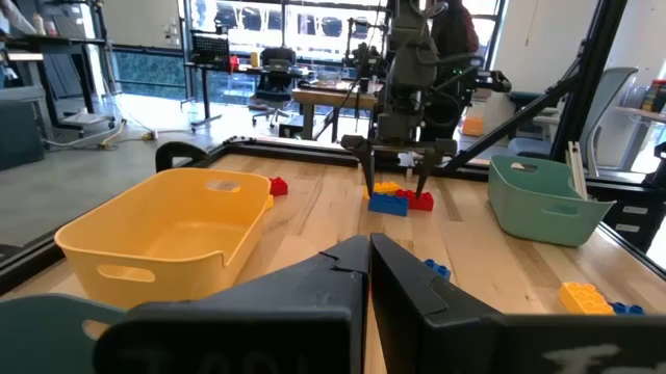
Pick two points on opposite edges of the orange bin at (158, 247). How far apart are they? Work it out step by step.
Physical span ≈ 21.5 cm
Opposite edges: (85, 291), (270, 186)
Apparent span = √((270 - 85)² + (291 - 186)²) = 213 px
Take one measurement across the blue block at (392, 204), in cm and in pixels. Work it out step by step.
Physical span ≈ 6.1 cm
Opposite edges: (370, 201), (407, 207)
Apparent span = √((407 - 370)² + (207 - 201)²) = 37 px
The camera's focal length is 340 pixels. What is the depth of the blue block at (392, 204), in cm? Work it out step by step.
Depth = focal length · physical span / apparent span = 340 · 6.1 / 37 = 56.1 cm
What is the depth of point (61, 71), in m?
3.500
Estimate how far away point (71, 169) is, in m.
2.692
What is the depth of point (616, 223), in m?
0.722
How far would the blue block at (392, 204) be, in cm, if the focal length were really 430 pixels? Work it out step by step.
Depth = focal length · physical span / apparent span = 430 · 6.1 / 37 = 70.9 cm
